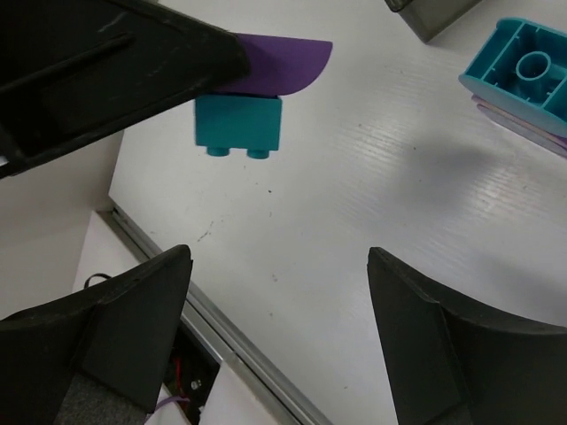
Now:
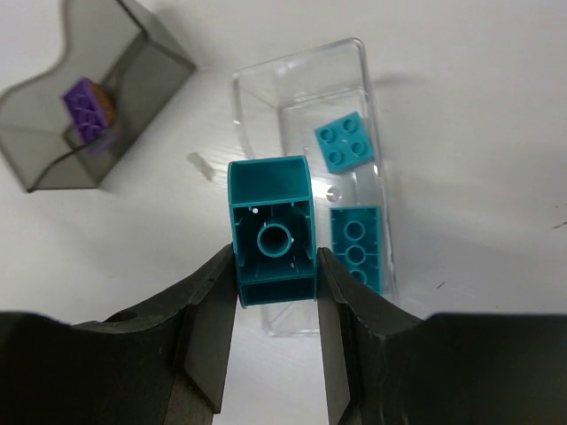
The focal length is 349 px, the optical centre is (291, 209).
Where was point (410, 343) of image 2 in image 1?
on the gripper
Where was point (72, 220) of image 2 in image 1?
[377, 82]
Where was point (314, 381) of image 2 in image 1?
out of view
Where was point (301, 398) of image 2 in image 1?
out of view
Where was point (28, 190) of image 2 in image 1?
[397, 8]
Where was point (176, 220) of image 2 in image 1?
hidden
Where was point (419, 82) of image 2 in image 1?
out of view
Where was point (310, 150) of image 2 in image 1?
out of view
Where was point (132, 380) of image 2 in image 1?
on the gripper
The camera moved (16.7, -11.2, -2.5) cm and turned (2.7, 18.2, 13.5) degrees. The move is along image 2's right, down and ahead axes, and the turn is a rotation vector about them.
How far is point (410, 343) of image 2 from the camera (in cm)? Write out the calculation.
Match in image 1: it moves with the camera, so can't triangulate
Depth by eye: about 4.0 cm
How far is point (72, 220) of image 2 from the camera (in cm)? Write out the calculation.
Match in image 1: (377, 82)
Lens distortion: small
With the camera's turn undone = (377, 82) rotated by (-2.7, -18.2, -13.5) degrees = (236, 99)
Parallax in x = 236 - 72 = 164 px
Pixels from centre = 236 - 291 = -55 px
Depth = (focal length * move right - pixels from centre * move ahead) / parallax = (349 * 16.7 - (-55) * (-2.5)) / 164 = (5828.3 - 137.5) / 164 = 5690.8 / 164 = 34.7 cm
